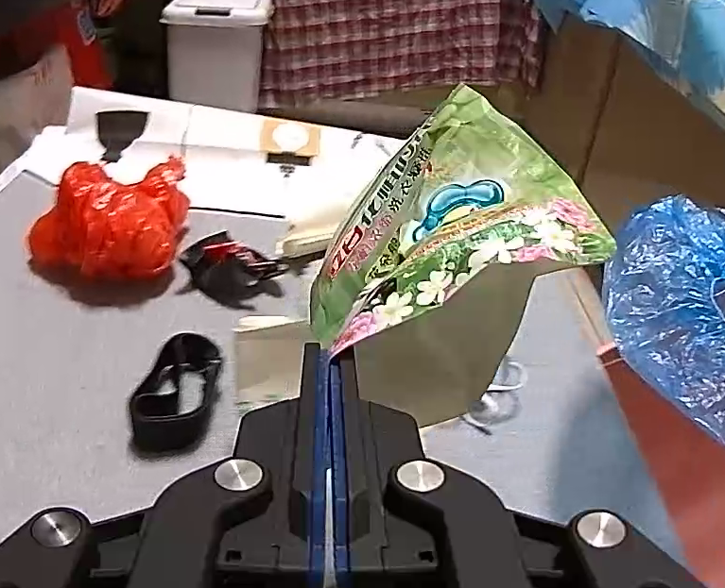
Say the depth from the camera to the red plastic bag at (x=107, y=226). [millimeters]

About 322 mm

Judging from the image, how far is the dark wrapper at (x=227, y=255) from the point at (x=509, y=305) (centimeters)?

About 27.5 cm

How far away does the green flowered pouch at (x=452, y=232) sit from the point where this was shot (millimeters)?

About 119 mm

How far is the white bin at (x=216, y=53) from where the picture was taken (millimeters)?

About 971 mm

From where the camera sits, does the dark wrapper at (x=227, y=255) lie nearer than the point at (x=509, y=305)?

No

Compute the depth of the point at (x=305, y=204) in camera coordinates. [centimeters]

About 47.5 cm

